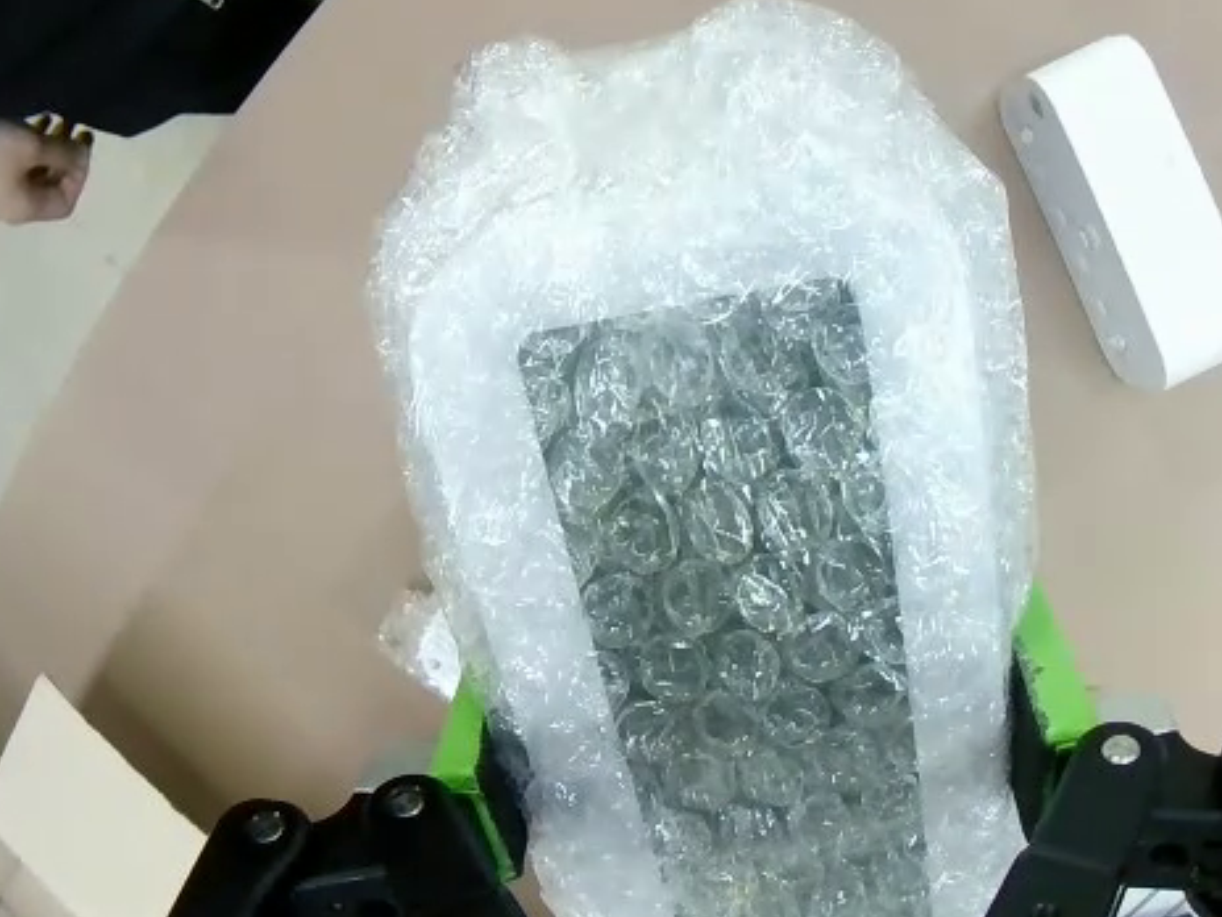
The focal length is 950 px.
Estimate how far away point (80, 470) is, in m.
0.427
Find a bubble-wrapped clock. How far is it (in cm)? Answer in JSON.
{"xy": [701, 301], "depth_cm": 10.3}
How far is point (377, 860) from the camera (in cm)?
9.1
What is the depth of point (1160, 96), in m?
0.327
